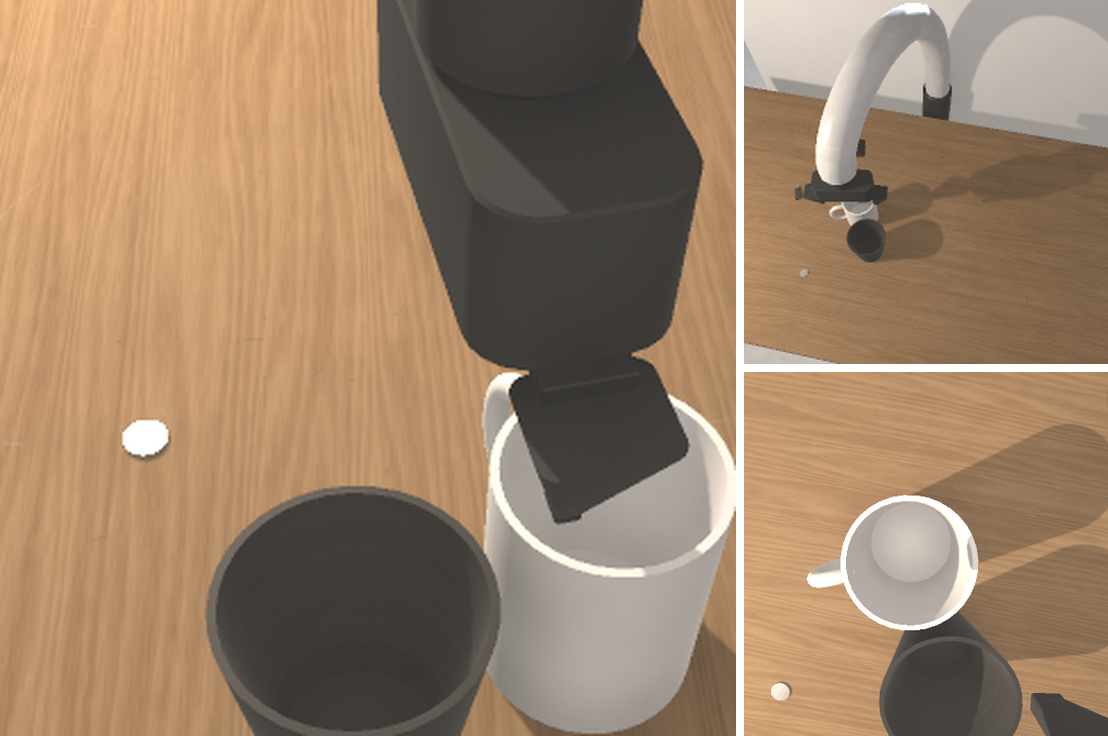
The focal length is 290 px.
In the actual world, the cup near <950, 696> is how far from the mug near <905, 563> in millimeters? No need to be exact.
Somewhere around 117 millimeters.
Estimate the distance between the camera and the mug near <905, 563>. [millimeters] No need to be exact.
Around 262 millimeters.
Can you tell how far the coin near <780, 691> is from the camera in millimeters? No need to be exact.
The coin near <780, 691> sits about 280 millimeters away.
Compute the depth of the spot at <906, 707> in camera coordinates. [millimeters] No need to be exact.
The depth is 217 millimeters.
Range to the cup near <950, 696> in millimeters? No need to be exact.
Approximately 245 millimeters.
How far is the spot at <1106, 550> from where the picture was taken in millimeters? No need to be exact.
Estimated at 273 millimeters.
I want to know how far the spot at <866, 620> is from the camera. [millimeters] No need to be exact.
Somewhere near 274 millimeters.
